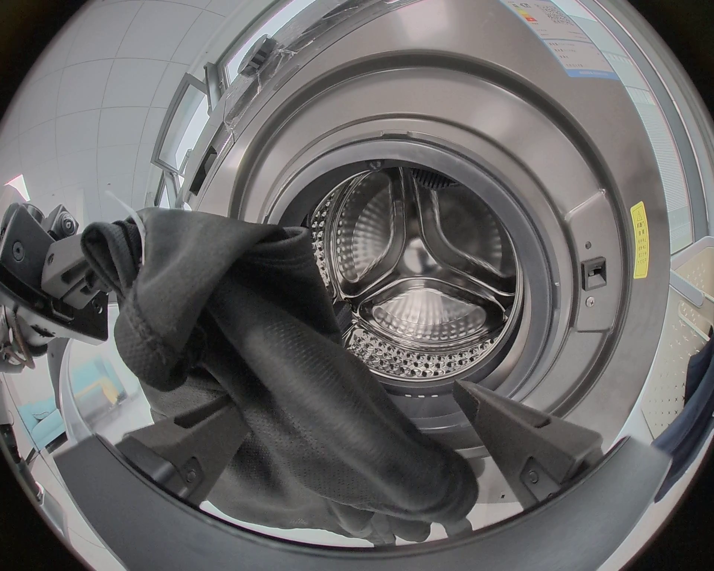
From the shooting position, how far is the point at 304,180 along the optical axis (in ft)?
0.526

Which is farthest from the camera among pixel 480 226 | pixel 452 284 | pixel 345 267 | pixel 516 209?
pixel 345 267

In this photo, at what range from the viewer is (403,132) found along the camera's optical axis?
0.369ft

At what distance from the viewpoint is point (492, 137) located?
9.3 cm

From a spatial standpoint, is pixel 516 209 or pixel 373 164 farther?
pixel 373 164

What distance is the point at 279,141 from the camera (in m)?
0.165

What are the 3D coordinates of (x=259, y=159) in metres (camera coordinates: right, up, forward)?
(-0.114, 0.145, 0.184)

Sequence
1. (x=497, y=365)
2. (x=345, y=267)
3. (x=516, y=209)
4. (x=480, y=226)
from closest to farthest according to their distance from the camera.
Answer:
(x=516, y=209) → (x=497, y=365) → (x=480, y=226) → (x=345, y=267)

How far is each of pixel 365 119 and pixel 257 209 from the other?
16.1 cm

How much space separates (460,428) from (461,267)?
1.021 feet

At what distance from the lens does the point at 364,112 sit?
12.3 cm

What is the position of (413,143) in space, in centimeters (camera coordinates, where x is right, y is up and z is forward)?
(3.8, 9.7, 11.2)

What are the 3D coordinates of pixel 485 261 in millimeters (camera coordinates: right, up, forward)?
(269, 50, 363)

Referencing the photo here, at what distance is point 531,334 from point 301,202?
0.788ft

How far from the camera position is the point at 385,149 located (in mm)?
121

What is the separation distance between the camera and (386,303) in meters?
0.514

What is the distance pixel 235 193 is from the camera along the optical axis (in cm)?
21.0

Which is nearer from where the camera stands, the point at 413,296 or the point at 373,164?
the point at 373,164

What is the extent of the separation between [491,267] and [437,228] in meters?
0.146

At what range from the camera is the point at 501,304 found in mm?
371

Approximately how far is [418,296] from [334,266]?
0.244 metres

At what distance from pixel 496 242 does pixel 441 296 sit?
172 millimetres

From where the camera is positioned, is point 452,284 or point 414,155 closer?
point 414,155
